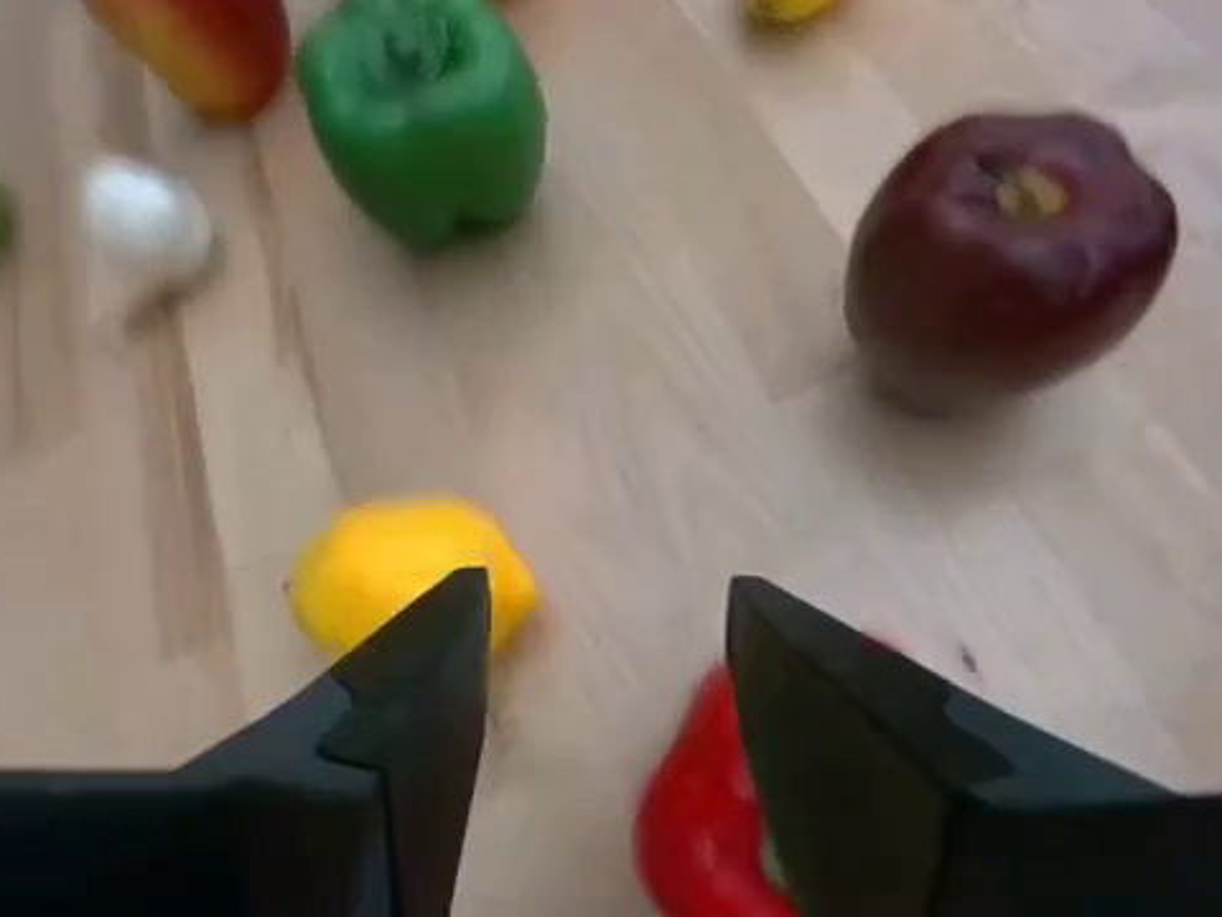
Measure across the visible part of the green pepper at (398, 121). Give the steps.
Physical size ≈ 7.0 cm
Edge pixels: (321, 147), (534, 76)
Apparent size = √((534 − 321)² + (147 − 76)²) = 225 px
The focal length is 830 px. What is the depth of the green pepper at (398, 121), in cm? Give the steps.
Depth = focal length × physical size / apparent size = 830 × 7.0 / 225 = 25.8 cm
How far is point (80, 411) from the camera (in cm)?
31.6
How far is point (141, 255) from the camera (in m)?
0.304
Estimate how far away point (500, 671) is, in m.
0.242
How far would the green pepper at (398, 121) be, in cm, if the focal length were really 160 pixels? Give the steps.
Depth = focal length × physical size / apparent size = 160 × 7.0 / 225 = 5.0 cm
